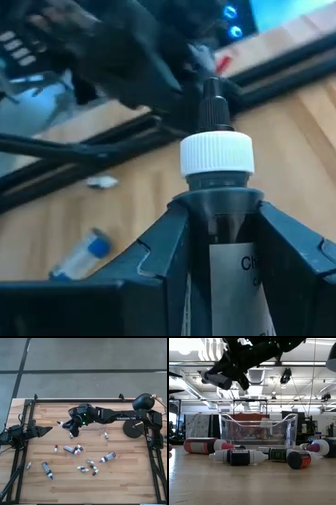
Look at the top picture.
Question: Looking at this photo, what's the depth of the white-capped food coloring bottle near column 218, row 164 in millimeters? Roughly is fine.
Answer: Around 98 millimeters

Question: Find the distance between the point at column 271, row 145 and the camera. Answer in millimeters. Roughly is fine.
Answer: Around 376 millimeters

Question: camera to the point at column 146, row 161 distance pls
Answer in millimeters. Roughly is fine.
Answer: Around 468 millimeters

Question: is the camera less than 800 millimeters away from the point at column 105, row 110
Return a boolean.
Answer: True

